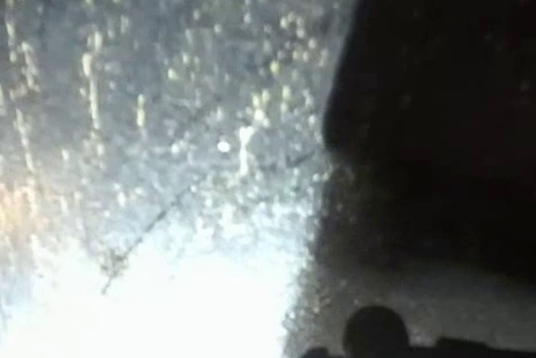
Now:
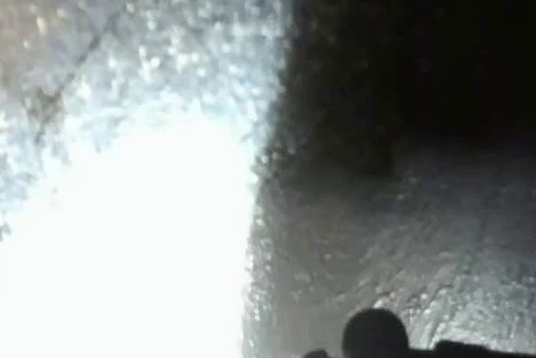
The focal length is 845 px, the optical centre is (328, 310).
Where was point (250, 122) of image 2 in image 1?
[283, 283]
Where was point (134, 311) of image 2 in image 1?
out of view
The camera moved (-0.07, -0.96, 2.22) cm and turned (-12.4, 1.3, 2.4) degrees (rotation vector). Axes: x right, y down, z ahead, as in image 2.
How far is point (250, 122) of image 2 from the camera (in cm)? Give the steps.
Same point in image 1: (283, 283)
Lens distortion: small
Without the rotation = (283, 283) rotated by (12.4, -1.3, -2.4) degrees = (257, 98)
Shift in y = 98 - 122 = -24 px
Pixels from centre = 98 - 310 = -212 px
Depth = (focal length · move down - pixels from centre · move ahead) / shift = (845 · (-0.96) - (-212) · 2.22) / (-24) = (-811.2 - (-470.64)) / (-24) = -340.56 / (-24) = 14.2 cm
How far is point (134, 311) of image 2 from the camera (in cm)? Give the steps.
Same point in image 1: out of view, so can't triangulate
Depth ≈ 18.6 cm
